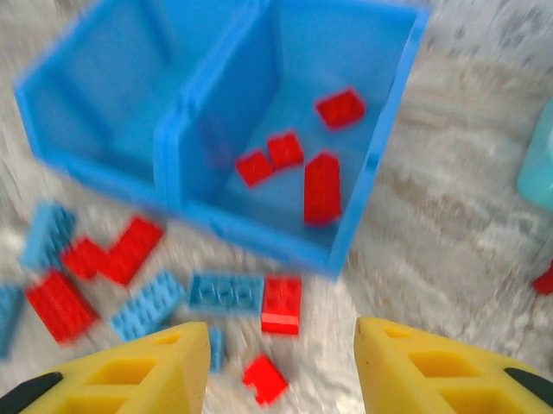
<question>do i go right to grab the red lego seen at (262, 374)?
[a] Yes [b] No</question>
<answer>b</answer>
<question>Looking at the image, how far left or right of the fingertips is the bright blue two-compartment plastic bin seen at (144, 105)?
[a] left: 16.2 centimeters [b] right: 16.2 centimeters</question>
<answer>a</answer>
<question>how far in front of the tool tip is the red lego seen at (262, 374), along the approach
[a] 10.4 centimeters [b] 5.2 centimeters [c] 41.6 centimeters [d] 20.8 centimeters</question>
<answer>a</answer>
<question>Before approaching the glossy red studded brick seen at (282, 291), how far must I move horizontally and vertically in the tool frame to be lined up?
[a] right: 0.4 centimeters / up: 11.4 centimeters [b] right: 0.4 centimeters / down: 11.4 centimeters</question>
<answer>b</answer>
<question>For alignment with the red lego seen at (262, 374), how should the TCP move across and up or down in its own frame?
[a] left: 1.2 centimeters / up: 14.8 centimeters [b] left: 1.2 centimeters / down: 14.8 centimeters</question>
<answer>b</answer>
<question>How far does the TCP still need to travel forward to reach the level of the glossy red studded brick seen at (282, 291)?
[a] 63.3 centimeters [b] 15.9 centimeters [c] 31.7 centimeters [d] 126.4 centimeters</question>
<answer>b</answer>
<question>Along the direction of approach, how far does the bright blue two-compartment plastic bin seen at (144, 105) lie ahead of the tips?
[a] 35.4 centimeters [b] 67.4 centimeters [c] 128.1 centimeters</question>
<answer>a</answer>
